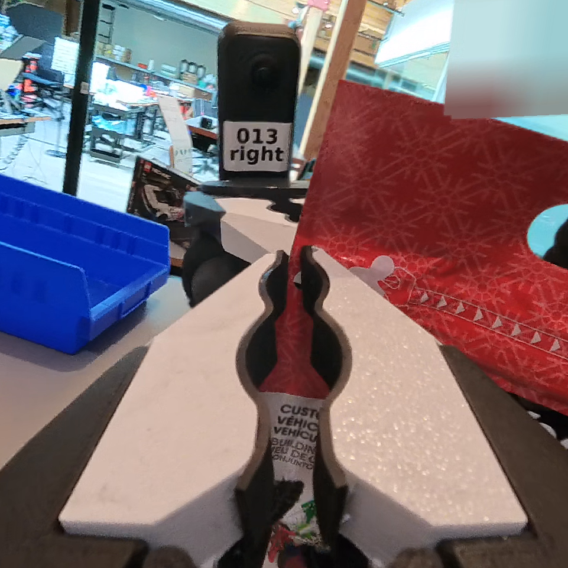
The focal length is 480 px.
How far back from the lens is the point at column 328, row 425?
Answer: About 7.6 cm
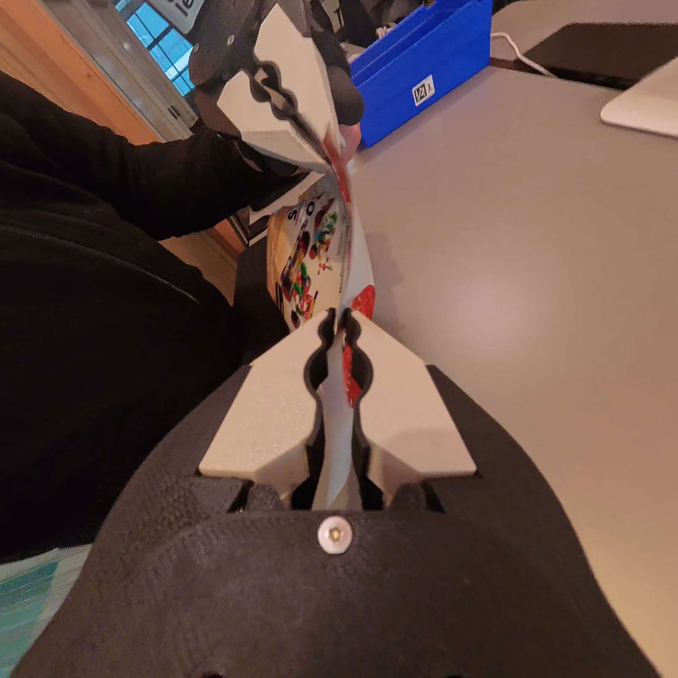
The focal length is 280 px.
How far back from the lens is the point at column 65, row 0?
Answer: About 319.5 cm
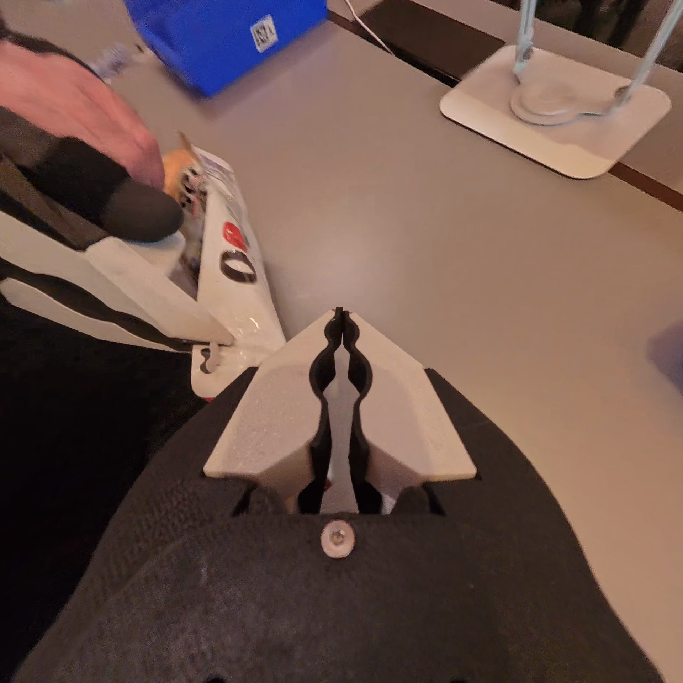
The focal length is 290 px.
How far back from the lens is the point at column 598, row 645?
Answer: About 3.9 cm
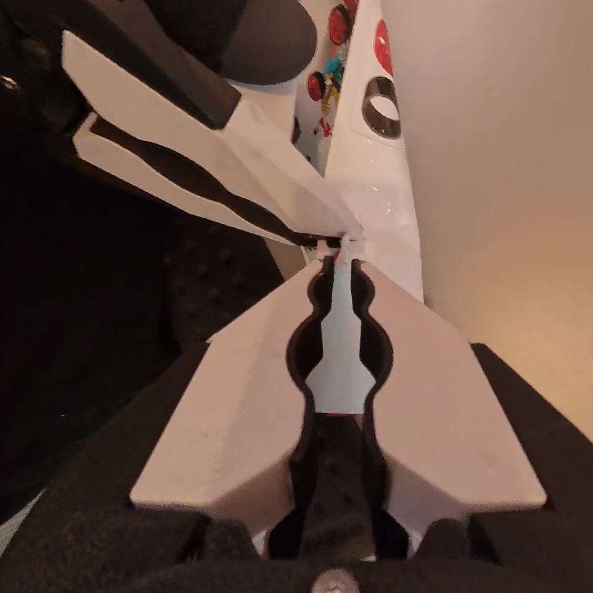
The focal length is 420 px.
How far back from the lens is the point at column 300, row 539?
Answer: About 30.4 cm
